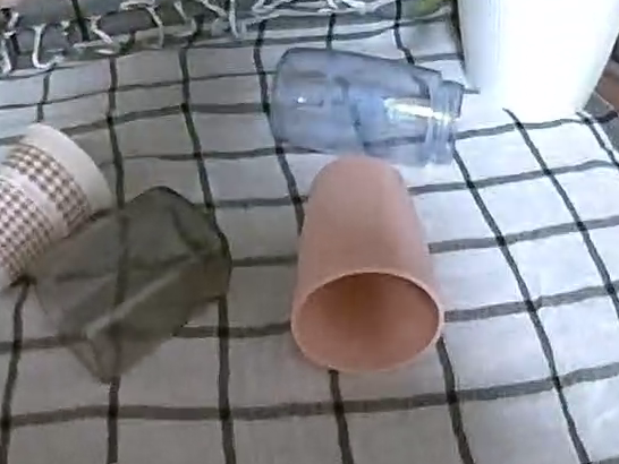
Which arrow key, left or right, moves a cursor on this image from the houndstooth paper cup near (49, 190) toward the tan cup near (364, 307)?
right
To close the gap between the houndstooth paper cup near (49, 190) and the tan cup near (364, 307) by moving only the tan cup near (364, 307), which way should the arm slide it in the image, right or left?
left
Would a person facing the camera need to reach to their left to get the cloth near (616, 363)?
yes
